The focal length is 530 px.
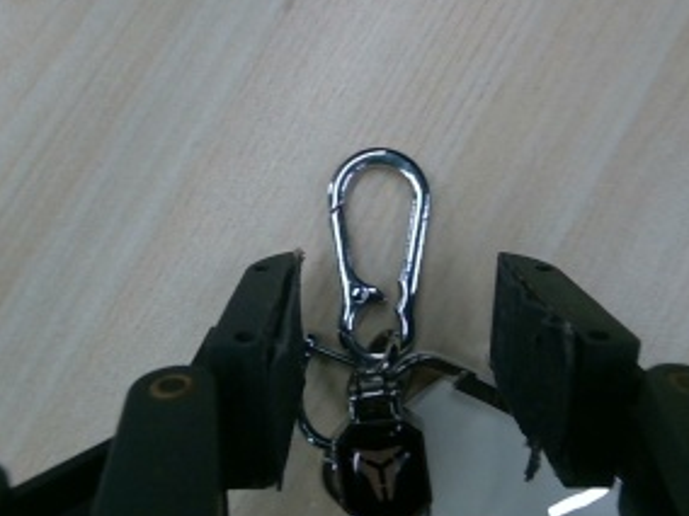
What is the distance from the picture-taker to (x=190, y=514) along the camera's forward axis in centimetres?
4.8

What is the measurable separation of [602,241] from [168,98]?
105 millimetres

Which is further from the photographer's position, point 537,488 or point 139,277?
point 139,277

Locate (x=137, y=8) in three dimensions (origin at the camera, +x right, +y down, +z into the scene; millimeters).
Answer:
(-49, -59, 124)

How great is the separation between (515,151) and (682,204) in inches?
1.54

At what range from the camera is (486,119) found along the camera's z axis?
0.390ft

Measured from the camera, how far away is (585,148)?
11.7 centimetres

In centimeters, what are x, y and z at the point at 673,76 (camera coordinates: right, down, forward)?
(7.5, -4.2, 11.7)

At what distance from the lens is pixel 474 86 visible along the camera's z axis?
119mm

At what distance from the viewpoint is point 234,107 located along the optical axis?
0.400 ft

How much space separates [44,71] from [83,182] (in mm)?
29

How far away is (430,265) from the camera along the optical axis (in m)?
0.118

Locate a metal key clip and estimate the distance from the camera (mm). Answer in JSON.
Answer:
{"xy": [379, 238], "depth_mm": 119}

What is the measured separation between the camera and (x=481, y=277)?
117 mm

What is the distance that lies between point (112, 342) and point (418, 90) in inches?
3.58

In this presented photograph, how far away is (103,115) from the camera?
0.124m
